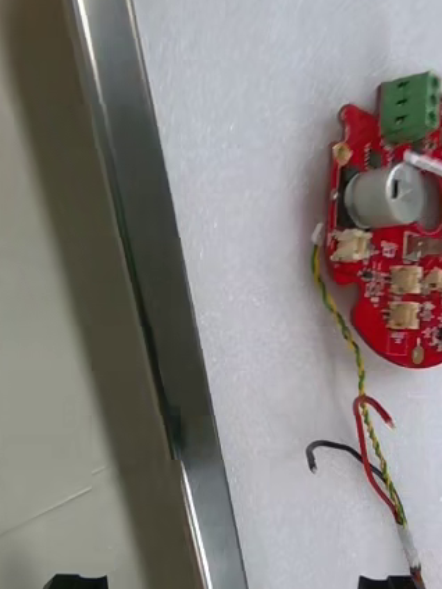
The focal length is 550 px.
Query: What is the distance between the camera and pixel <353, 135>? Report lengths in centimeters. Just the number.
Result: 17.8
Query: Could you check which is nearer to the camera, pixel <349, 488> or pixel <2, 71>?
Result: pixel <2, 71>
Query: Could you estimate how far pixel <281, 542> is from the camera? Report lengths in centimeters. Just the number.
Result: 18.9
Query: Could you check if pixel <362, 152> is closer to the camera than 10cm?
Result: Nope
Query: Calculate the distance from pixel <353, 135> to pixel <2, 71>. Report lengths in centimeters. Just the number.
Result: 10.6
